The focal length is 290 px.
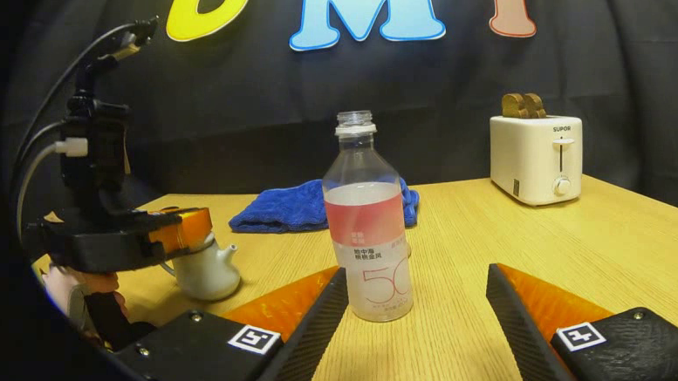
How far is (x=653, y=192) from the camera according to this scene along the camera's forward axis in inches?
16.15

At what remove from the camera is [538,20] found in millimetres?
442

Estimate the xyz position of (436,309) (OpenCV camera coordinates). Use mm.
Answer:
(79, 127, 222)

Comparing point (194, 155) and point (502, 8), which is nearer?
point (502, 8)

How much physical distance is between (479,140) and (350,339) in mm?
566

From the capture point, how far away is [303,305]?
11.8cm

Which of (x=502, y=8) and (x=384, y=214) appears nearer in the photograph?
(x=384, y=214)

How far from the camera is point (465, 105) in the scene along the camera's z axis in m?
0.56

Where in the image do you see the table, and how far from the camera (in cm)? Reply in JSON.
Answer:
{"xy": [640, 249], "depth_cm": 17.3}

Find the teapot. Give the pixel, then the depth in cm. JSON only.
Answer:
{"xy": [204, 267], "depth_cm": 26.4}

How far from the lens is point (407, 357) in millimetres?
174

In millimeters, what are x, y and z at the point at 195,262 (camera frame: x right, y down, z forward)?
(-156, 89, 259)

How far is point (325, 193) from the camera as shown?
20.0 centimetres

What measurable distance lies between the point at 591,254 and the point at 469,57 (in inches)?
21.08

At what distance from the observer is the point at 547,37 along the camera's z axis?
0.46 m

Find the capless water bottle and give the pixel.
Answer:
(368, 223)

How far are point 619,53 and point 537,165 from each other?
640 millimetres

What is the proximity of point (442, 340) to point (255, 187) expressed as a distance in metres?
0.63

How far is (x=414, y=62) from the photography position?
53.6cm

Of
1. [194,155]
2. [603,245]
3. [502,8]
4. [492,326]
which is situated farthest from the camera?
[194,155]
